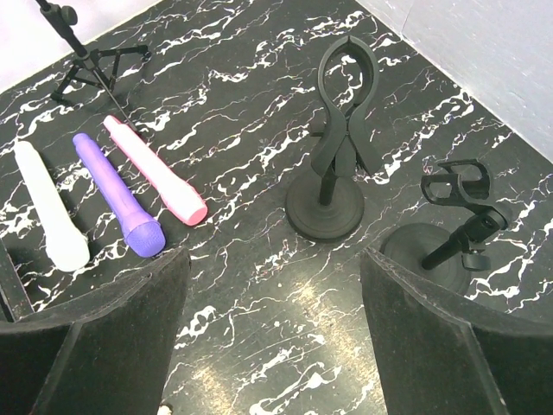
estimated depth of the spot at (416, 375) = 3.5 inches
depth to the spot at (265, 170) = 19.9 inches
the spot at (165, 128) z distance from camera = 21.3 inches
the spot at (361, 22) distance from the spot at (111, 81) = 17.3 inches
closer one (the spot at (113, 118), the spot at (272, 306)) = the spot at (272, 306)
